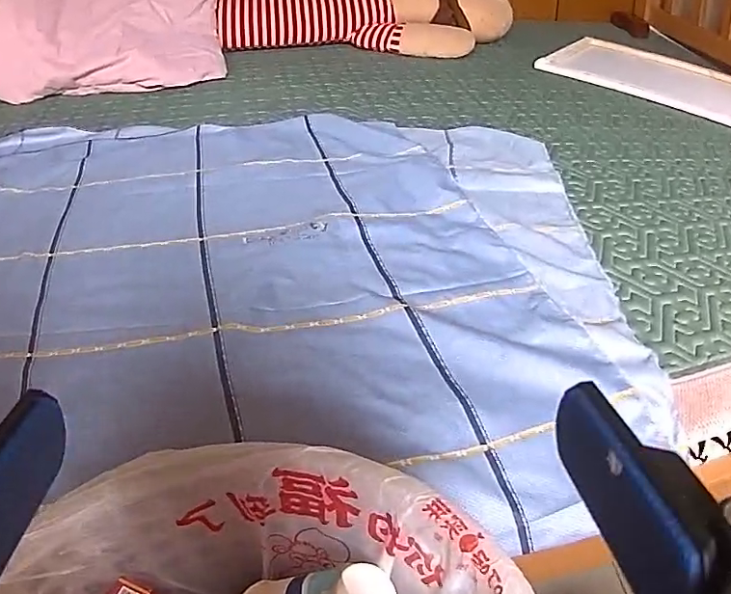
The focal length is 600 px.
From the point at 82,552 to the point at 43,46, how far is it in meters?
0.990

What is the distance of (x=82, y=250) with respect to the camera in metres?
0.572

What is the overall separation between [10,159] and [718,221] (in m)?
0.981

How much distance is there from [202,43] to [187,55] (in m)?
0.058

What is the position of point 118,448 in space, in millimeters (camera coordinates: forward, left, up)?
(381, 169, -110)

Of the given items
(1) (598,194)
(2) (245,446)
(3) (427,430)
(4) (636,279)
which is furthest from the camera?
(1) (598,194)

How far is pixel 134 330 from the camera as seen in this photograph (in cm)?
48.0

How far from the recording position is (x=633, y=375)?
1.463 feet

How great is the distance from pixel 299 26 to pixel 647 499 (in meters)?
1.276

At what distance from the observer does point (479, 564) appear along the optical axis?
0.811 ft

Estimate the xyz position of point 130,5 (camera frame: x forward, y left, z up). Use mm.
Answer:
(1001, 460, 568)

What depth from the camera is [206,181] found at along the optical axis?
69.8cm

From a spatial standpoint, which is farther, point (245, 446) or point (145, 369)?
point (145, 369)

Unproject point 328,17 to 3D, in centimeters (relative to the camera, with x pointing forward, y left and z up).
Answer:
(119.1, 7.5, 60.5)

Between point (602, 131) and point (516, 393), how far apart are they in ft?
2.040

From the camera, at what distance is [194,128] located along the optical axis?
0.831 m

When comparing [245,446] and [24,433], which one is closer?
[24,433]

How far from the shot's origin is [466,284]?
1.801ft

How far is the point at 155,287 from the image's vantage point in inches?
20.84

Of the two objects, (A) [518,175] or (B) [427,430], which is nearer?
(B) [427,430]

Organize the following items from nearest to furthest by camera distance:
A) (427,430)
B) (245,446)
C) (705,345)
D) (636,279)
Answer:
(245,446)
(427,430)
(705,345)
(636,279)

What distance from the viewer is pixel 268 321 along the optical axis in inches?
19.68
